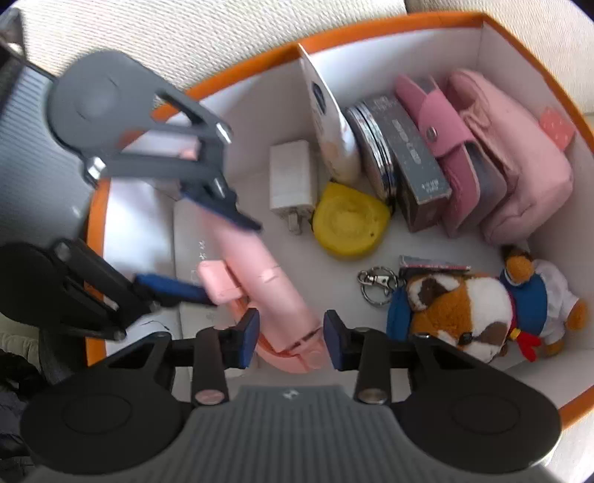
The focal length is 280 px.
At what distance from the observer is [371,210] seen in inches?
8.44

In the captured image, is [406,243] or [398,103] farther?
[406,243]

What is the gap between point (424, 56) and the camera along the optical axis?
0.137 meters

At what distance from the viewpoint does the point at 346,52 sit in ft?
0.460

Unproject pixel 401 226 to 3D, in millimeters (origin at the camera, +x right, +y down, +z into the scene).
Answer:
(89, -21, 228)

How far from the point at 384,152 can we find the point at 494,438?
0.177 metres

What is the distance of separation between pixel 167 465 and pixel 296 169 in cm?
21.0

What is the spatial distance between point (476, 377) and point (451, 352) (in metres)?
0.015

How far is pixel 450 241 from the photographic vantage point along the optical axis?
8.22 inches

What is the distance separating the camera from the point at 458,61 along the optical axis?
0.133m

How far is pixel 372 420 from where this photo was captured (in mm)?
47

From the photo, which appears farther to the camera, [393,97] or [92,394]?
[393,97]

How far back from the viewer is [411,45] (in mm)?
131

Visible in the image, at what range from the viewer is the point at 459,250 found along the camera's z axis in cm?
20.4

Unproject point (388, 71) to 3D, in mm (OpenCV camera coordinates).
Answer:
(61, -122, 153)

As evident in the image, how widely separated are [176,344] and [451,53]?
0.735 feet

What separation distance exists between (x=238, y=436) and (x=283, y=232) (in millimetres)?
232

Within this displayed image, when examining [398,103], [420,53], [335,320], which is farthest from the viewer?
[398,103]

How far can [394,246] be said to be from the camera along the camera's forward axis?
0.228m

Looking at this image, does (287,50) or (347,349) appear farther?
(287,50)

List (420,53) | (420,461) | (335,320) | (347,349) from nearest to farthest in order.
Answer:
1. (420,461)
2. (347,349)
3. (335,320)
4. (420,53)

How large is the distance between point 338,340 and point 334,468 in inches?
2.35

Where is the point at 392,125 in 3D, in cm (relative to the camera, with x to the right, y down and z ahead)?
(6.6, -8.9, 17.4)
